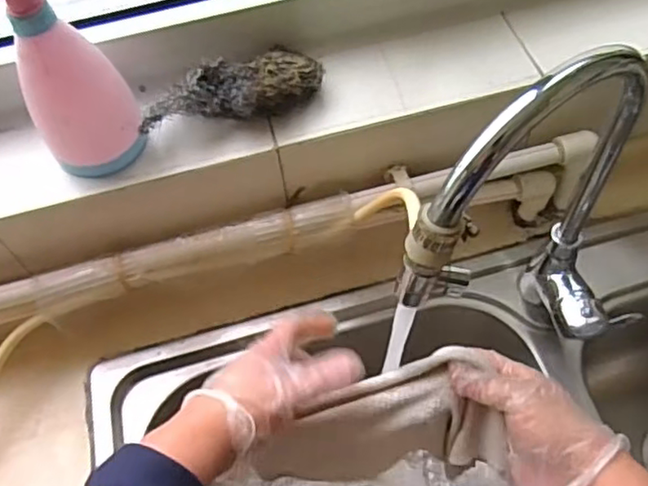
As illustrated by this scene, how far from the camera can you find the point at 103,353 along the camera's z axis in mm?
625

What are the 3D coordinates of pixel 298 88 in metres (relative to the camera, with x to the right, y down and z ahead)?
(-0.022, -0.133, 0.535)

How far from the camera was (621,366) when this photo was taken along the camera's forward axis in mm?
789

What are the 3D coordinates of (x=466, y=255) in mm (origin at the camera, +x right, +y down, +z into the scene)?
(154, 13, 682)

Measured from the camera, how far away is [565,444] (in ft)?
1.340

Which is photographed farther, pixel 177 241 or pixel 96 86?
pixel 177 241

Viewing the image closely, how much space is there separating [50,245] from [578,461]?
0.473 metres

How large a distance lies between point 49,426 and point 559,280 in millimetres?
498

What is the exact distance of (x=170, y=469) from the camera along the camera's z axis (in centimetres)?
37.2

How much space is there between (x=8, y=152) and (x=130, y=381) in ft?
0.791

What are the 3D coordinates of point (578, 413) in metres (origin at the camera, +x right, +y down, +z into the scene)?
(0.169, 0.113, 0.424)

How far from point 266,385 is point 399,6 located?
36.6 centimetres

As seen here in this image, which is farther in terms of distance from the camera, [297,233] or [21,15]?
[297,233]

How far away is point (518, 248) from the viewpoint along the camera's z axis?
683mm

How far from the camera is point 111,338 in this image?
0.626 meters

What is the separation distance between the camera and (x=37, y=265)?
59.9cm

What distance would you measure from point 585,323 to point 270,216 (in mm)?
294

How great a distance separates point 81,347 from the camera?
2.043 ft

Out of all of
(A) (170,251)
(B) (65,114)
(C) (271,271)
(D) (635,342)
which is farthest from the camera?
(D) (635,342)

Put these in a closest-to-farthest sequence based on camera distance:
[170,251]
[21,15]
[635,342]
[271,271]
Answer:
1. [21,15]
2. [170,251]
3. [271,271]
4. [635,342]

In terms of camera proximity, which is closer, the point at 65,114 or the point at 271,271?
the point at 65,114

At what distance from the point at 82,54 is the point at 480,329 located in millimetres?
446

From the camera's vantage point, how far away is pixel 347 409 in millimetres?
469
